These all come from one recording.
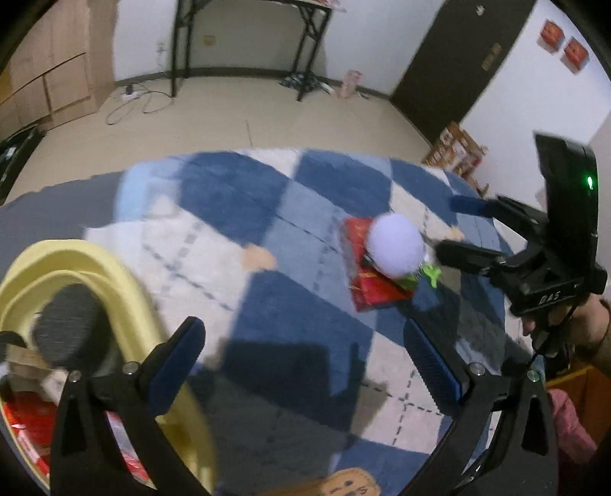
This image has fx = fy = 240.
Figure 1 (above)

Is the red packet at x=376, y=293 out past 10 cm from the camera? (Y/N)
Y
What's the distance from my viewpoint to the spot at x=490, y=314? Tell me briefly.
Depth: 23.4 cm.
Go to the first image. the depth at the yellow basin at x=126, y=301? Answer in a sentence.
The yellow basin at x=126, y=301 sits about 12.2 cm away.
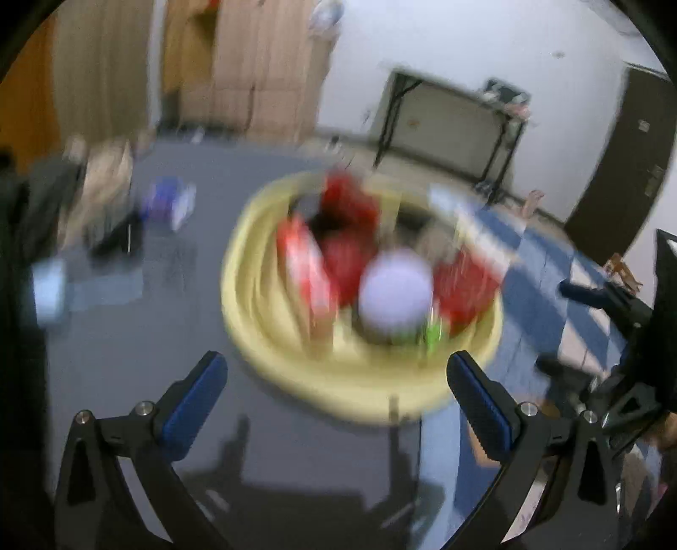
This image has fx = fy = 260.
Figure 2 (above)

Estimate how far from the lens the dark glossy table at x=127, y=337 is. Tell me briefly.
Close to 16.4 cm.
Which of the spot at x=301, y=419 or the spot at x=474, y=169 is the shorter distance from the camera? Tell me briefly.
Looks like the spot at x=301, y=419.
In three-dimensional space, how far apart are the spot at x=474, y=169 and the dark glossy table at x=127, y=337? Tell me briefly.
Around 210.9 cm, point to point.
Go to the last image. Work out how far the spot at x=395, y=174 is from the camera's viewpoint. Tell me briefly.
148.3 cm.
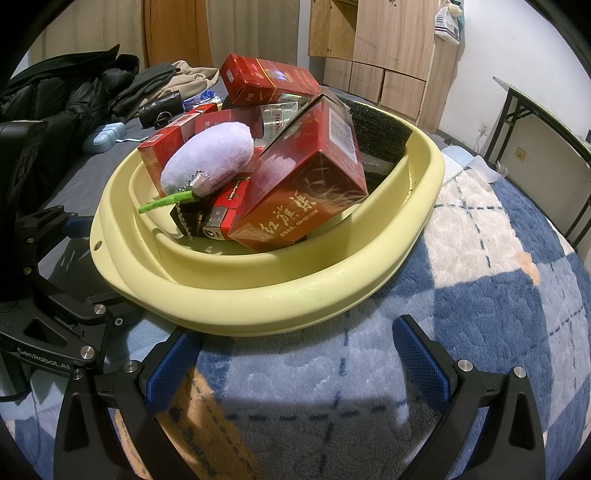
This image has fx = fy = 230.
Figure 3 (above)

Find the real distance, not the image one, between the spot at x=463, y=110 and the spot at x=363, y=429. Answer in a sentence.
That's roughly 194.9 cm.
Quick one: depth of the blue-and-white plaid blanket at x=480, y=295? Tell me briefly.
Looks like 10.4 cm.
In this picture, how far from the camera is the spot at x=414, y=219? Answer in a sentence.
I'd say 10.0 cm.
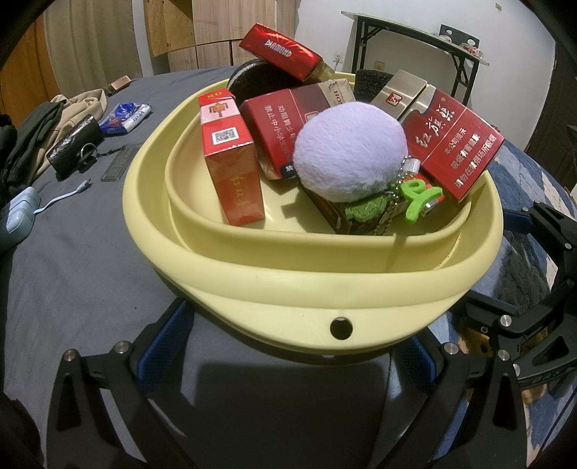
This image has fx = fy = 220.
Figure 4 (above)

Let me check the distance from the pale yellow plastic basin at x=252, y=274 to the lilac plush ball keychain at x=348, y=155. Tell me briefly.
Estimated: 5.8 cm.
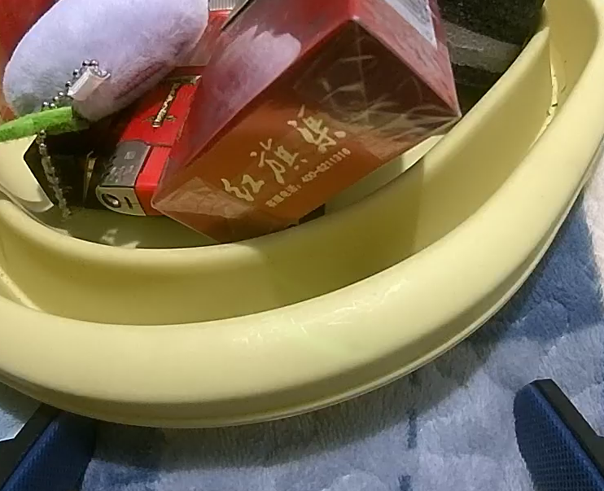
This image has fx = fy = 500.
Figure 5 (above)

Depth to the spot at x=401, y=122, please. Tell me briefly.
Maybe 8.2 cm.
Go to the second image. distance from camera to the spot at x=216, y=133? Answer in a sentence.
The depth is 130.6 cm.
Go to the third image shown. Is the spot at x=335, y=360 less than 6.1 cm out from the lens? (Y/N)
N
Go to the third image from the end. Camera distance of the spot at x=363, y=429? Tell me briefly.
7.4 cm from the camera.
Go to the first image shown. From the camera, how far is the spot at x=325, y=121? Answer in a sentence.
It's about 117.2 cm away.
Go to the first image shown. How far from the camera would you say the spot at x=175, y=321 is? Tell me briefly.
15.6 cm or so.
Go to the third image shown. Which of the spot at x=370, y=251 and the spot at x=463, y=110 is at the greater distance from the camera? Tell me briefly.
the spot at x=463, y=110
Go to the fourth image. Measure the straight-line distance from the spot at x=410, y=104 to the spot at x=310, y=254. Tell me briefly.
Approximately 10.4 cm.
